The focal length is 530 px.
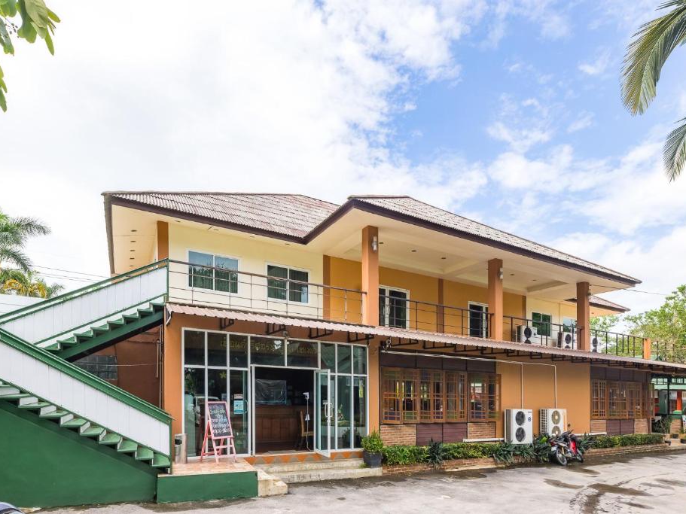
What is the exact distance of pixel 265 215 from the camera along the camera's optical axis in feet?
50.7

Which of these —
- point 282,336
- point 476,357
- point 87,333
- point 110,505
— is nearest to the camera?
point 110,505

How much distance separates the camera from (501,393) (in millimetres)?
16672

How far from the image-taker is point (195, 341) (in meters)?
11.7

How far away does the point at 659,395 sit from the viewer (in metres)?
25.5

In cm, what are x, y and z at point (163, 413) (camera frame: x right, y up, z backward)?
(-323, -283, -951)

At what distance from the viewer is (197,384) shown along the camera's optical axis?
11.6 metres

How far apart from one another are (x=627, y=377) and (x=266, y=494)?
1748 cm

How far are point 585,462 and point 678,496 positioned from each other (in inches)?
199

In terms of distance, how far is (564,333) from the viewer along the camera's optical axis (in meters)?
21.1

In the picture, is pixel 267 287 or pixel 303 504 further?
pixel 267 287

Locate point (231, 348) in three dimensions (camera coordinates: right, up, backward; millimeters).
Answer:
(-2575, -2103, -12158)

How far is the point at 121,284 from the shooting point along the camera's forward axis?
36.6 feet

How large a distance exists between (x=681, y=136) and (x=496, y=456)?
9.74 meters

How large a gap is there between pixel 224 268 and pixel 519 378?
10.3 metres

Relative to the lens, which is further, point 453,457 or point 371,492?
point 453,457

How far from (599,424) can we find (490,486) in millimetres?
10083

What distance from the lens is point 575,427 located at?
1896 centimetres

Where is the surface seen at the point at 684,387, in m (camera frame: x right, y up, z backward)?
(19.87, -7.57, -30.42)

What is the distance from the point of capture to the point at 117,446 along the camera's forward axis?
9041 millimetres

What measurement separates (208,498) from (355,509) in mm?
2629

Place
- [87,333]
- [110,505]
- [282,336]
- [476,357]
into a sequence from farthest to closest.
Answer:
1. [476,357]
2. [282,336]
3. [87,333]
4. [110,505]

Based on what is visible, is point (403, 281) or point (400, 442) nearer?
point (400, 442)
